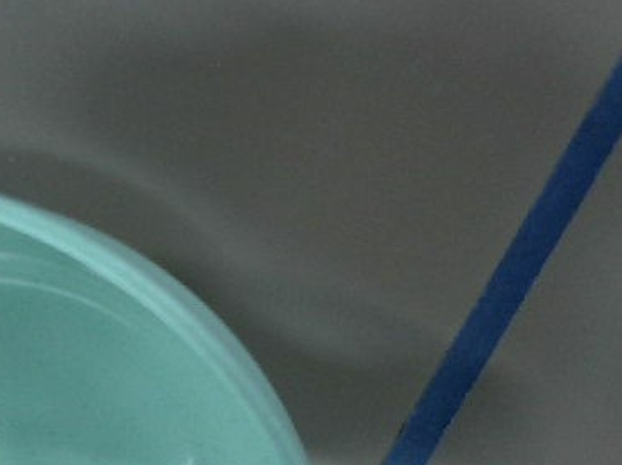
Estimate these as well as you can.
**How far is it from the surface at 94,161 over to the surface at 607,123? Roughly is fine. Tell me briefly.**
Around 5 inches, point to point.

**Let me know whether the surface at 306,188 is farther from the camera than 16 inches.**
No.

**distance the surface at 116,106 and the surface at 31,17
Roughly is fine. Answer in a sentence.**
I'd say 1 inch.

**camera to the surface at 116,106 distance pls
Roughly is fine. Answer in a sentence.**
It's roughly 7 inches from the lens.

**Estimate how far the surface at 306,188 lies from the surface at 569,297 in the physical scene. Roughly is fine. Tell me briefly.**
~3 inches

**The surface at 9,242 is how far from the camera? Roughly is fine. Tell me briefly.**
About 7 inches from the camera.

